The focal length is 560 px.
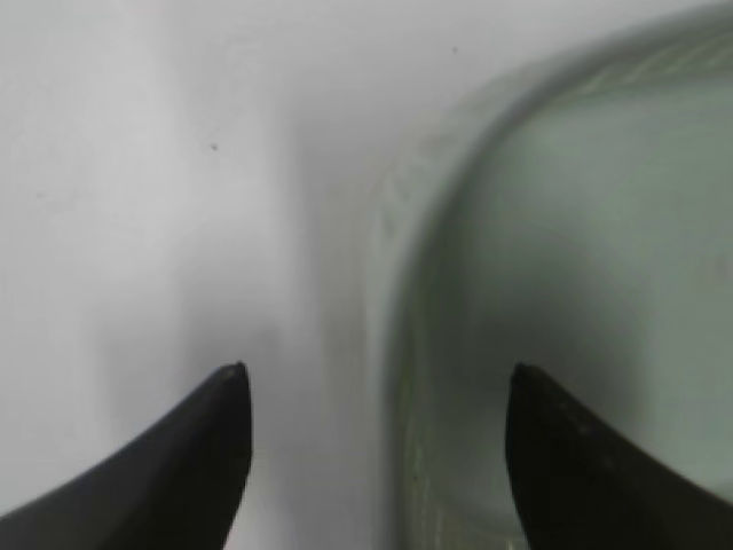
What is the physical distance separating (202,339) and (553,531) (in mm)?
116

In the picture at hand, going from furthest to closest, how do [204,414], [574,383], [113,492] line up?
1. [574,383]
2. [204,414]
3. [113,492]

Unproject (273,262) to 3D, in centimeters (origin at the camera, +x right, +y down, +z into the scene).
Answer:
(-2.9, 0.2, 17.4)

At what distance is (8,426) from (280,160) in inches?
4.50

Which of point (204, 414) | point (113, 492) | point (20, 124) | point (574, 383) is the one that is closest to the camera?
point (113, 492)

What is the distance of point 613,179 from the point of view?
172 millimetres

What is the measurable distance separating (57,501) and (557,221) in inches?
5.77

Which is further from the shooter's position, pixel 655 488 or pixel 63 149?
pixel 63 149

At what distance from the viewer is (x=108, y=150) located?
153 mm

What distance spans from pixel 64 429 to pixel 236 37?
12.6cm

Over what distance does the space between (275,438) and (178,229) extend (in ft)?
0.253

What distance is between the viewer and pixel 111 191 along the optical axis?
0.511 ft

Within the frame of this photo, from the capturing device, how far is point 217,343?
0.578 ft

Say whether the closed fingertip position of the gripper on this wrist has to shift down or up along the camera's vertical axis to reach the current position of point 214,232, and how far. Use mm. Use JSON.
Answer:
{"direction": "up", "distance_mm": 42}

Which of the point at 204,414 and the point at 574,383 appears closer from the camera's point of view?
the point at 204,414

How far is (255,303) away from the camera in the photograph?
0.177 meters

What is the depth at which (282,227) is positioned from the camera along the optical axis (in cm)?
17.0

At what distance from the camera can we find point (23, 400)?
168 millimetres

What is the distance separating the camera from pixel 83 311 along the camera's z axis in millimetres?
163

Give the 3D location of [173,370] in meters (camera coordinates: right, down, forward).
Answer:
(-0.059, 0.035, 0.175)

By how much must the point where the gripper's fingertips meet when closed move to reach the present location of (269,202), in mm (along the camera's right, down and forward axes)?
(-31, -51, 46)

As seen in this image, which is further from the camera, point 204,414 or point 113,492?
point 204,414

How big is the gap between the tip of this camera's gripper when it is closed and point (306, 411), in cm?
7.5

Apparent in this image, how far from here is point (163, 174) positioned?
0.516 ft

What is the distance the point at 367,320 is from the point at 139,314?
6.9 cm

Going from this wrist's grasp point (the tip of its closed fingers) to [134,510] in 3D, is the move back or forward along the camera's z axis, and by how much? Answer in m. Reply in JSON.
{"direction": "back", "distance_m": 0.051}

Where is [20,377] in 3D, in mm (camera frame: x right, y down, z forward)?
(-101, 35, 166)
